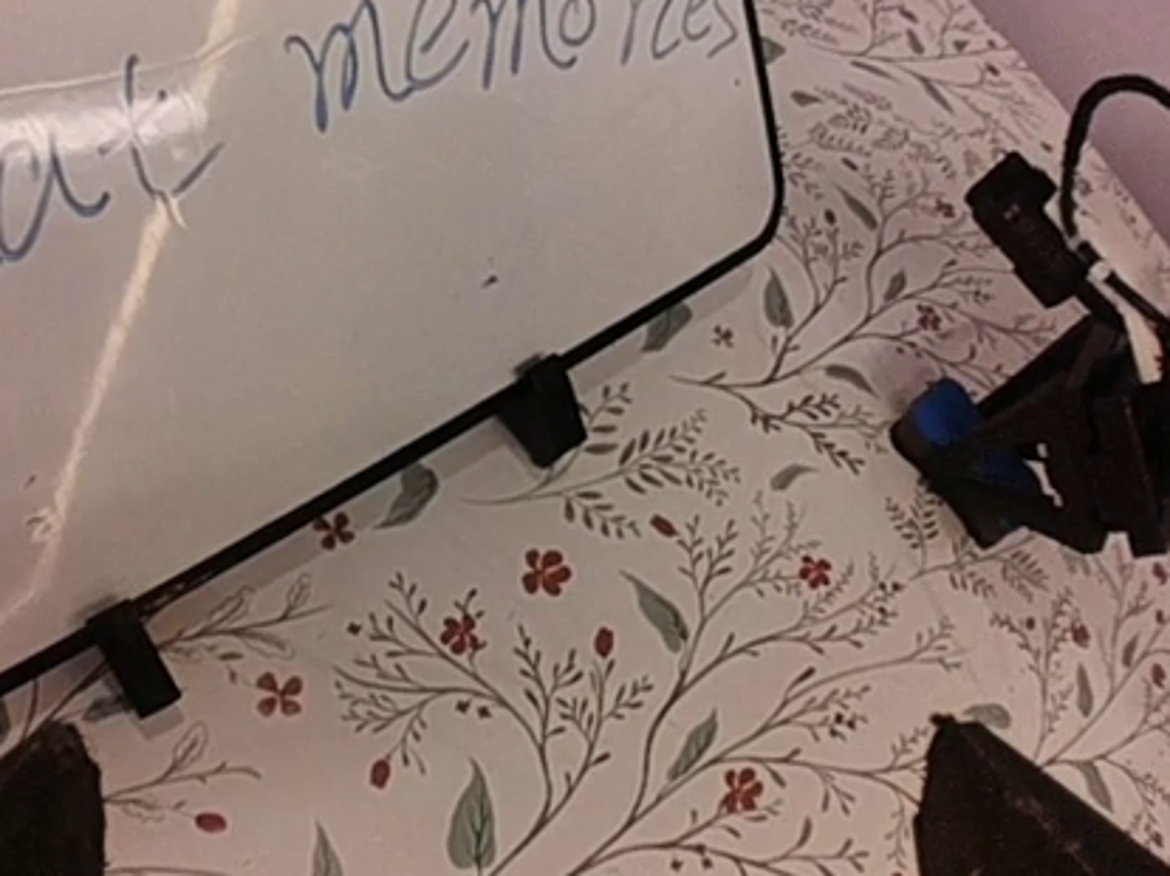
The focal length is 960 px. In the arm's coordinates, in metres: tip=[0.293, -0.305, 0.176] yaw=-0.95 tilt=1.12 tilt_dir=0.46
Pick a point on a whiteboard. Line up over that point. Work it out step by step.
Whiteboard: pixel (173, 52)
Spot straight below the gripper: (305, 865)
Offset right in the picture: about -0.068 m
Offset up in the picture: about 0.166 m
Picture right, in the arm's axes = (cos(yaw), sin(yaw)) = (cos(-0.95), sin(-0.95)) = (0.582, -0.813)
Picture up, in the arm's axes = (-sin(yaw), cos(yaw)) = (0.813, 0.582)
Move = offset right * picture right + offset up * picture up = -0.068 * (0.582, -0.813) + 0.166 * (0.813, 0.582) = (0.095, 0.152) m
Target = tip + move = (0.293, -0.305) + (0.095, 0.152) = (0.388, -0.153) m
Distance to move = sqrt(0.095^2 + 0.152^2) = 0.179 m
Lined up before the move (within 0.02 m)? 0.179 >= 0.02, so no
